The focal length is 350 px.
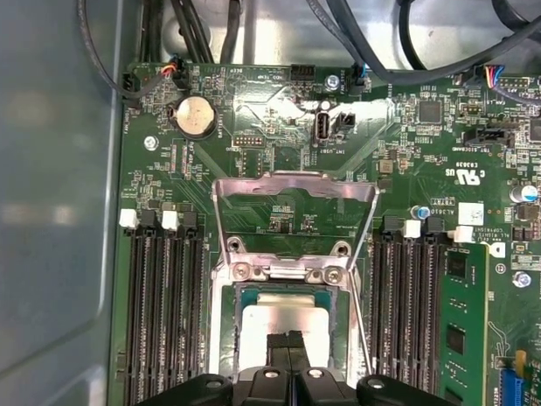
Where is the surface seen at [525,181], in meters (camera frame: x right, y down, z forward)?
(0.133, -0.011, 0.181)

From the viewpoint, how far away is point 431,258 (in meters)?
0.17

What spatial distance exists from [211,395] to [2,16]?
12.8 centimetres

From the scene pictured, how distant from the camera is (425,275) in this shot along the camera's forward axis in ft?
0.57

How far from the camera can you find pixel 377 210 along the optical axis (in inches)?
7.09

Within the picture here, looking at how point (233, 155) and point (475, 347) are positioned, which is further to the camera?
point (233, 155)

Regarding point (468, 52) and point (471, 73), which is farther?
point (468, 52)

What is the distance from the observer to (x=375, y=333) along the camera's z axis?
0.17 meters

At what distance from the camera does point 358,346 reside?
17.5 centimetres

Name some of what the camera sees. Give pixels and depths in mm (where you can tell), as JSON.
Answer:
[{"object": "round coin battery", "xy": [196, 117], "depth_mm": 177}, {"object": "green memory module", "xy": [464, 328], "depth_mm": 156}, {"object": "cpu cover", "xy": [294, 179]}]

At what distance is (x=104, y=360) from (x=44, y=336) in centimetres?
5.5

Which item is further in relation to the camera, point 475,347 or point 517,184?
point 517,184

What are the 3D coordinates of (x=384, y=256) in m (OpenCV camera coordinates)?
(0.057, 0.027, 0.176)

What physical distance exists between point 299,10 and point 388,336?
18.5cm

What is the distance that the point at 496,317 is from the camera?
177 millimetres

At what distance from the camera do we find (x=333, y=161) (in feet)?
0.60

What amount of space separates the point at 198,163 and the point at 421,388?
0.528 ft

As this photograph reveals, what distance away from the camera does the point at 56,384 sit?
5.43 inches
